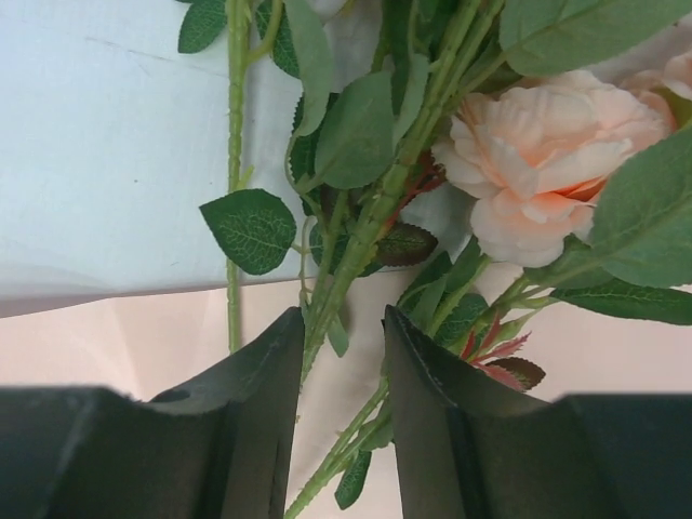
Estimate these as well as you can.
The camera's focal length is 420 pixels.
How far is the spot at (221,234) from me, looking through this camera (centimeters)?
The camera is 14.8 cm from the spot at (221,234).
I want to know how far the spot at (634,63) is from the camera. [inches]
I'd say 5.7 in.
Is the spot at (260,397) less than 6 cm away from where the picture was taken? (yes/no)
No.
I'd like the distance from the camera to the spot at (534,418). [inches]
The depth is 1.5 in.
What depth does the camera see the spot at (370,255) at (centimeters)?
It's 15.4 cm away.
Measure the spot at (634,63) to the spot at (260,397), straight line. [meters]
The distance is about 0.165 m.
